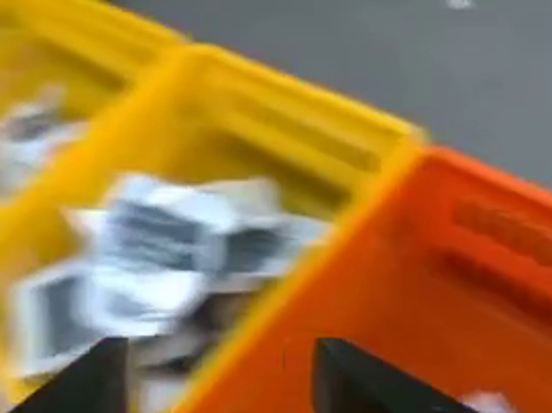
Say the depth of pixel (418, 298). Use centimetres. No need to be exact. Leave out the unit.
25
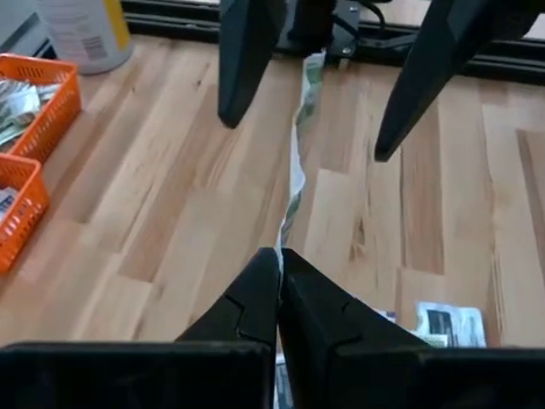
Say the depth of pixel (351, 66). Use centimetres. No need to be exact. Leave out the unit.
53
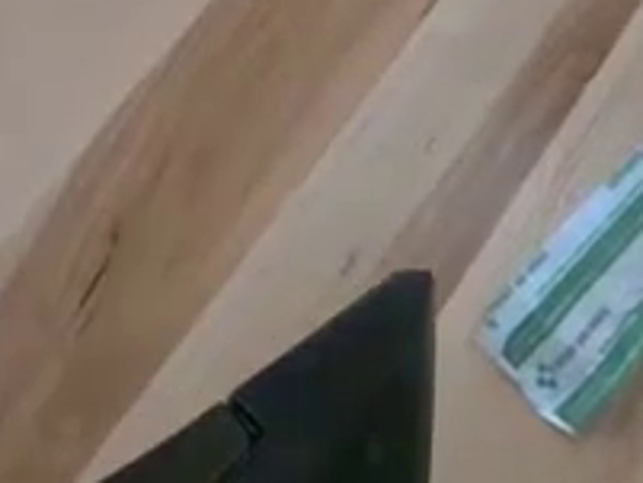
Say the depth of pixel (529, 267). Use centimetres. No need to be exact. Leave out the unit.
25
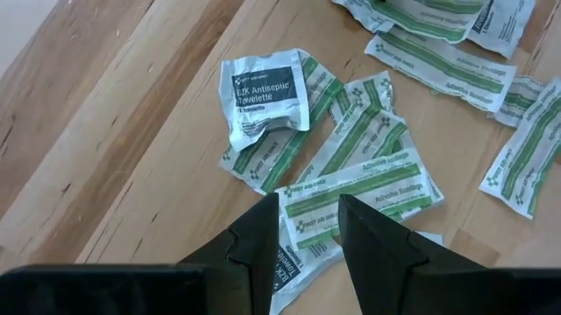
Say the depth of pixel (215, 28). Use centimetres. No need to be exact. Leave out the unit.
17
